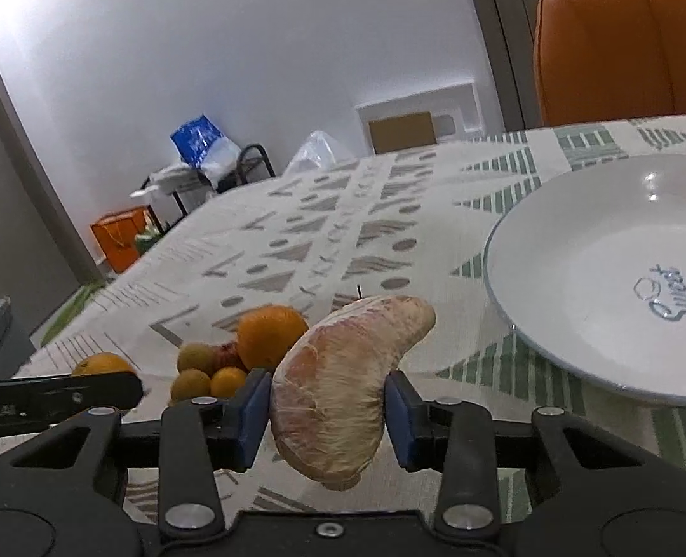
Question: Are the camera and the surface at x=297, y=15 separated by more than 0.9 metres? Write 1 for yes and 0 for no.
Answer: 1

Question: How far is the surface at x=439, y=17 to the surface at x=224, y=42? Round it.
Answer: 0.9 metres

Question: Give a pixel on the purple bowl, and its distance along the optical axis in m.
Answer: I'd need a view that shows the purple bowl, and this one doesn't.

